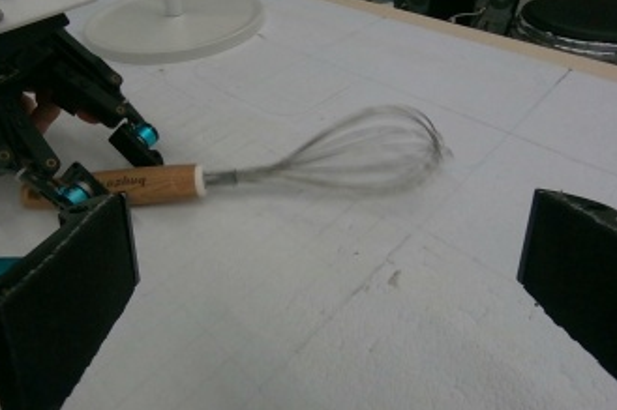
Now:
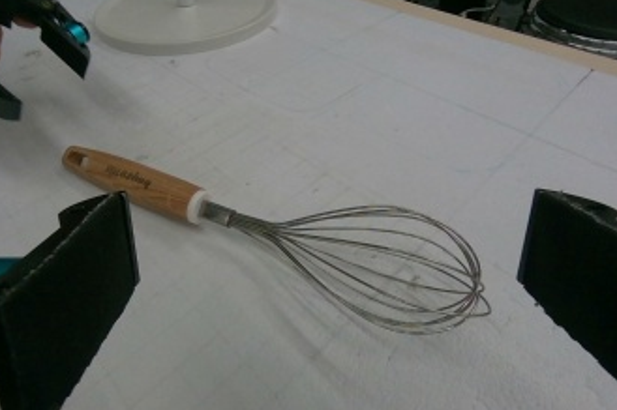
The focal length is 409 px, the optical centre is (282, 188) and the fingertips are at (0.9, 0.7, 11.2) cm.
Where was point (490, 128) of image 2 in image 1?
[471, 127]
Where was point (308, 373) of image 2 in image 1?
[292, 366]
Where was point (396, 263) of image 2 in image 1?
[378, 258]
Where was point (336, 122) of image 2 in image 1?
[321, 125]
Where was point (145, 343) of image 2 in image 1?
[134, 341]
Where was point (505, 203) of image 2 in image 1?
[485, 199]
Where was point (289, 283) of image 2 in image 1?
[274, 282]
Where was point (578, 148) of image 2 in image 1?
[556, 145]
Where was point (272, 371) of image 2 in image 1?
[257, 365]
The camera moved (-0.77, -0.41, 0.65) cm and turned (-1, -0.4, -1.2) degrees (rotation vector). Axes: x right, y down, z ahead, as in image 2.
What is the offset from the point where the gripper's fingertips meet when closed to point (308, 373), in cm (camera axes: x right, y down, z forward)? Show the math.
In image 1: (292, 366)
Lens distortion: small
Without the rotation = (292, 366) rotated by (1, 0.4, 1.2) degrees = (291, 358)
Disparity in x = 291 - 308 = -17 px
Pixels from centre = 291 - 282 = 9 px
Depth = (focal length × move right - pixels from centre × move ahead) / disparity = (409 × (-0.77) - 9 × 0.65) / (-17) = (-314.93 - 5.85) / (-17) = -320.78 / (-17) = 18.9 cm
Right of the camera = (x - centre x) × depth / focal length = (308 - 282) × 18.9 / 409 = 1.2 cm
Down from the camera = (y - centre y) × depth / focal length = (373 - 188) × 18.9 / 409 = 8.5 cm
Offset = (right, down, depth) - fingertips = (1.2, 8.5, 18.9) - (0.9, 0.7, 11.2) = (0.3, 7.8, 7.7) cm
Between the fingers? no
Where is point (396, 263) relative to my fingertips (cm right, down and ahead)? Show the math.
In image 1: (378, 258)
Lens distortion: small
Without the rotation = (378, 258) rotated by (1, 0.4, 1.2) degrees = (379, 253)
Disparity in x = 379 - 396 = -17 px
Pixels from centre = 379 - 282 = 97 px
Depth = (focal length × move right - pixels from centre × move ahead) / disparity = (409 × (-0.77) - 97 × 0.65) / (-17) = (-314.93 - 63.05) / (-17) = -377.98 / (-17) = 22.2 cm
Right of the camera = (x - centre x) × depth / focal length = (396 - 282) × 22.2 / 409 = 6.2 cm
Down from the camera = (y - centre y) × depth / focal length = (263 - 188) × 22.2 / 409 = 4.1 cm
Offset = (right, down, depth) - fingertips = (6.2, 4.1, 22.2) - (0.9, 0.7, 11.2) = (5.3, 3.4, 11.0) cm
Between the fingers? no
